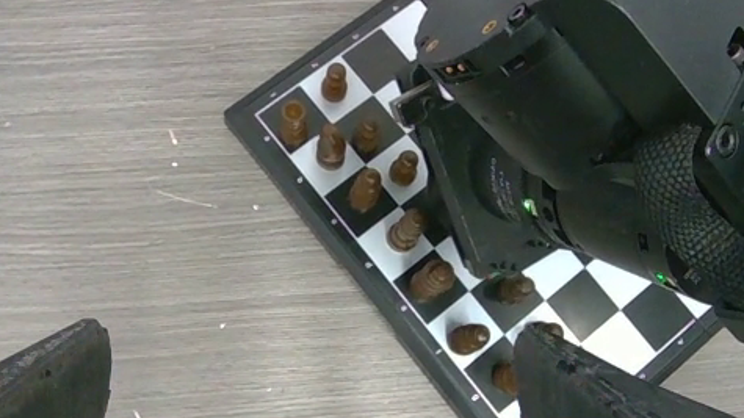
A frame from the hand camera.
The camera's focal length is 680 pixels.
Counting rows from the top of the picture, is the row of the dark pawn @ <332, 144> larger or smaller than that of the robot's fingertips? Smaller.
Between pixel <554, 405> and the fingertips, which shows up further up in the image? The fingertips.
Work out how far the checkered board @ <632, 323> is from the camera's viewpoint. 38.9cm.
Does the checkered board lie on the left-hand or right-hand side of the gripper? Right.
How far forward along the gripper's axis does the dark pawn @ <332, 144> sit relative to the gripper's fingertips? 21.2cm.
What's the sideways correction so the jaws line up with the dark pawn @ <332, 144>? 0.9cm right.
